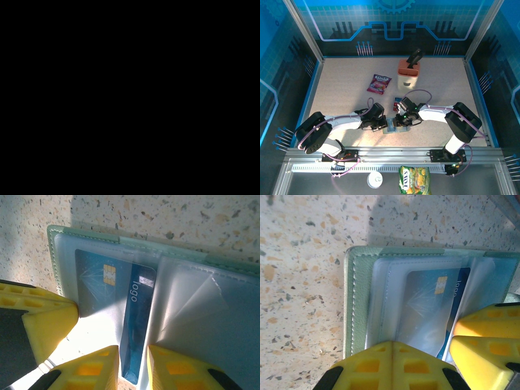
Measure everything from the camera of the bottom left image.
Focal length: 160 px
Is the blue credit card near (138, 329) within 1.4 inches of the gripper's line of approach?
Yes.
